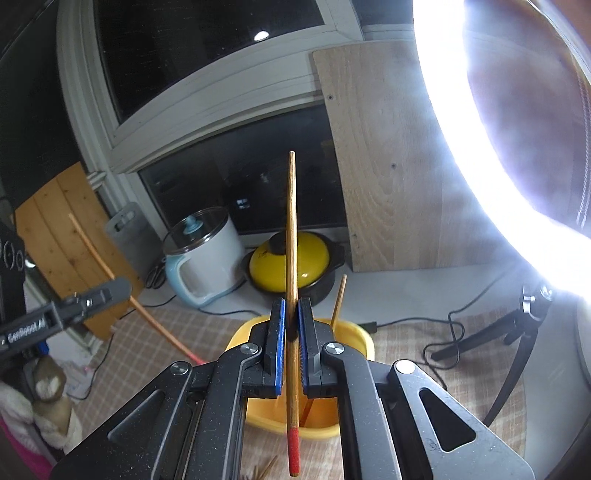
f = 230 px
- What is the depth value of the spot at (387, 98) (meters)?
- around 0.259 m
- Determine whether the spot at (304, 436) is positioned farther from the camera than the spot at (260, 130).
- no
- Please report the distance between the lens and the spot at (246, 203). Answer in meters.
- around 0.563 m
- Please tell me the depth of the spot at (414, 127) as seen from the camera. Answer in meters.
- around 0.269 m
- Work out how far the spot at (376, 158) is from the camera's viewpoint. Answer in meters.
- around 0.315 m
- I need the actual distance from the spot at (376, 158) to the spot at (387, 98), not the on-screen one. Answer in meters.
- around 0.099 m
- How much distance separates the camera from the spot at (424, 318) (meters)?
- around 0.307 m
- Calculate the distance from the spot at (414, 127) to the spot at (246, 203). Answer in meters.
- around 0.424 m
